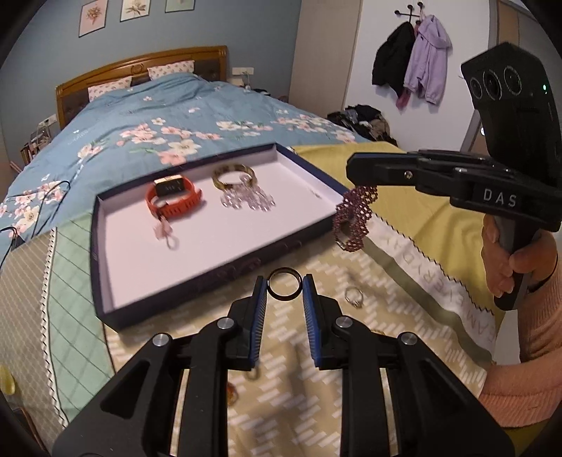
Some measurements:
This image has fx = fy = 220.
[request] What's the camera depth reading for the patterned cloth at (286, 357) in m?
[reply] 0.142 m
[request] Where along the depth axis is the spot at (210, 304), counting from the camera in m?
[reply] 0.168 m
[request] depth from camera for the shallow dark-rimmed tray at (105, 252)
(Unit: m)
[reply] 0.180 m
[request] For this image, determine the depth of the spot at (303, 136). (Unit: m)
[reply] 0.713 m
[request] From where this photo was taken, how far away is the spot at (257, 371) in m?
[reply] 0.132 m
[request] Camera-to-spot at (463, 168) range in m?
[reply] 0.074 m
